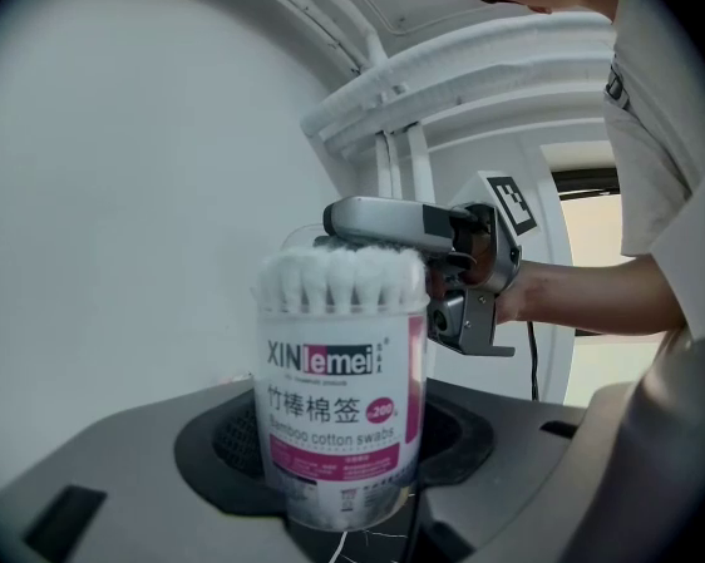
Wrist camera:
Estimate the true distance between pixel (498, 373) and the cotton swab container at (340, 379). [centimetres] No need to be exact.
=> The distance is about 111 cm.
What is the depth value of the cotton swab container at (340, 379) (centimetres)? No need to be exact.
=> 6 cm.
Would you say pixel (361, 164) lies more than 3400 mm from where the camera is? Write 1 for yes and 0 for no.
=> 0
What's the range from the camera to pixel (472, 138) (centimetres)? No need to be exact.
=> I'd say 92 cm.
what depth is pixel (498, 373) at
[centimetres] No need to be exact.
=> The depth is 77 cm.
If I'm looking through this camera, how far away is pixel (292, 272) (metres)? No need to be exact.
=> Roughly 0.06 m from the viewpoint.
